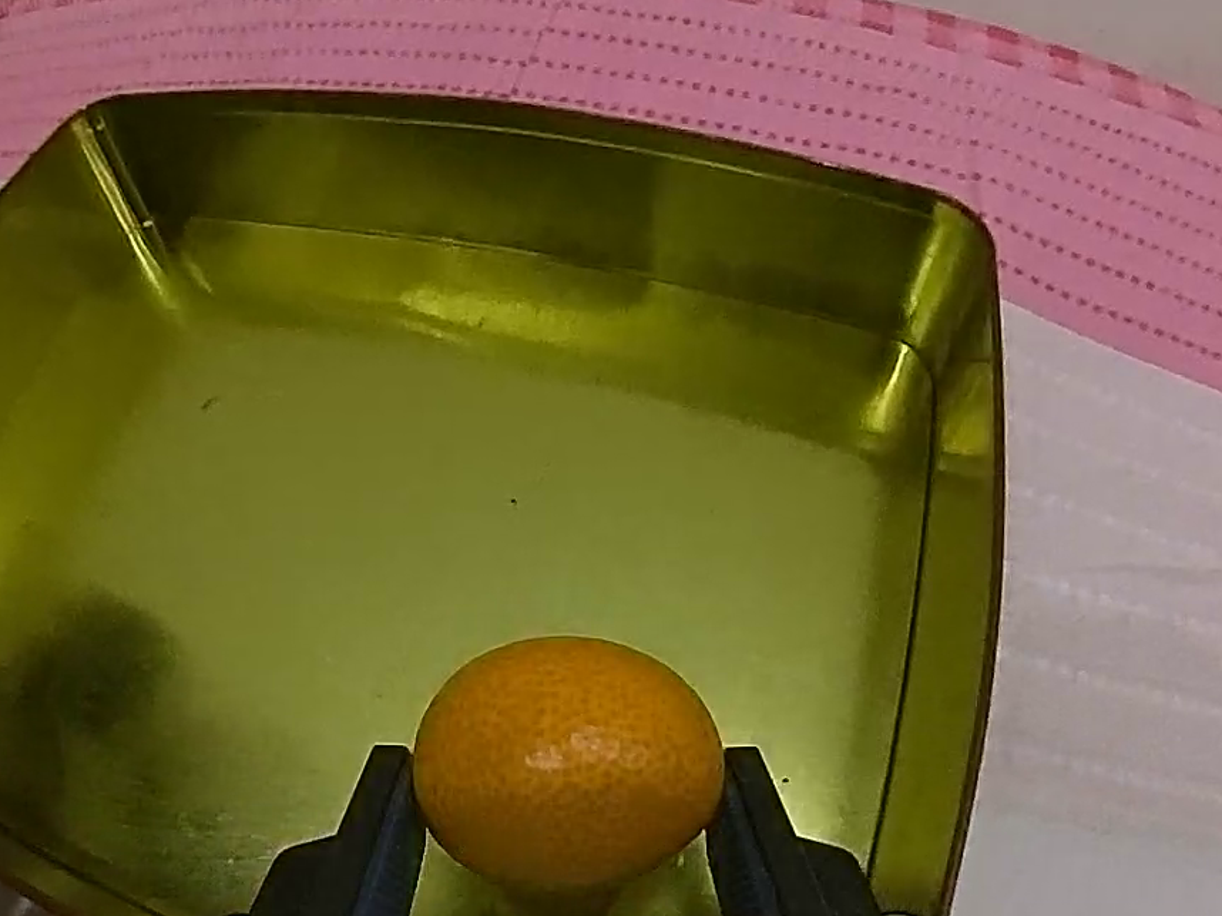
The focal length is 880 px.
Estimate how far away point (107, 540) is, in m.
0.188
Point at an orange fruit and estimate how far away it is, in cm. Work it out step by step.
Position in the image: (564, 764)
Edge pixels: (413, 764), (721, 764)
Apparent size = 721 - 413 = 308 px
True size: about 3.9 cm
Distance from the camera = focal length * true size / apparent size = 880 * 3.9 / 308 = 11.1 cm
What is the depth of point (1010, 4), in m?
0.258
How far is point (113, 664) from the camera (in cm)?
17.4
